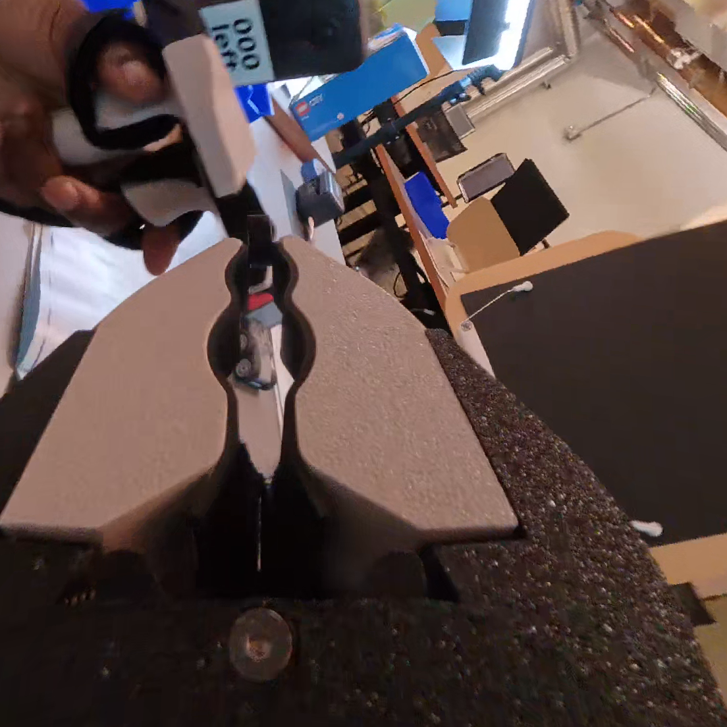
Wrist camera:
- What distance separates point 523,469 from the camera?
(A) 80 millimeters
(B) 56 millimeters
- A
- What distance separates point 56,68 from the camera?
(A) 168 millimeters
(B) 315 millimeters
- A
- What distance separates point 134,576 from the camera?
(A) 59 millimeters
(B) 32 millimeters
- A
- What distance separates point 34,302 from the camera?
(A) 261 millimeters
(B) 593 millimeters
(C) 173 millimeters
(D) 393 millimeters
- A
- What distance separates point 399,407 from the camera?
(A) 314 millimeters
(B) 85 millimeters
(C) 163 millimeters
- B
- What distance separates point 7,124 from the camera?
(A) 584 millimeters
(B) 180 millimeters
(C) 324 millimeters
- B
